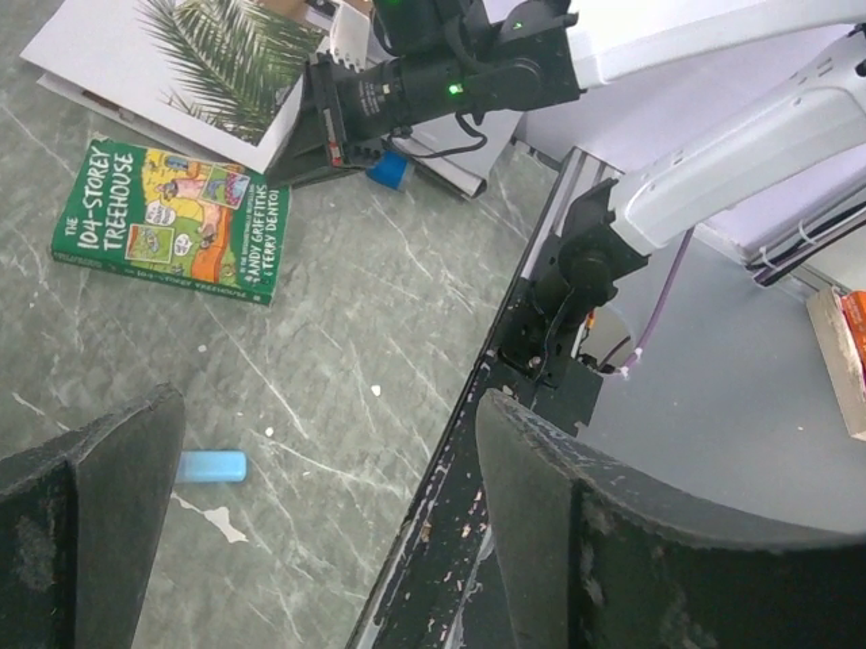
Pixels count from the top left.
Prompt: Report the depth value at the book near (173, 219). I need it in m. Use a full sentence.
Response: The camera is separated from the book near (173, 219) by 0.541 m.

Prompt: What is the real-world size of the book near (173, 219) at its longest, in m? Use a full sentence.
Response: Along its longest axis, the book near (173, 219) measures 0.195 m.

